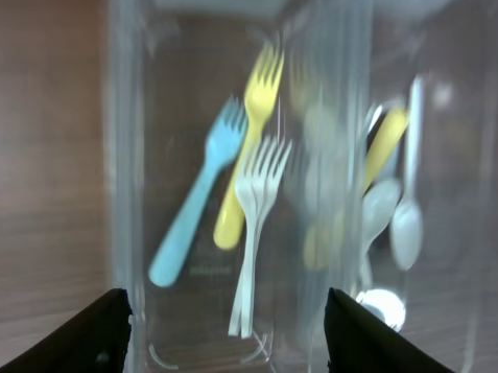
Relative to my gripper, is the yellow fork at 266,71 on the left or the right?
Options: right | left
right
If the gripper were to line up with the white fork at 262,168, would it shift left or right?
Options: right | left
right
Identify whether the end effector should move up or down in the wrist image to point at the yellow fork at 266,71.
Options: up | down
up
Euclidean distance, fingertips → the blue fork at 224,138?
Options: 19.0 centimeters | 12.4 centimeters
19.0 centimeters
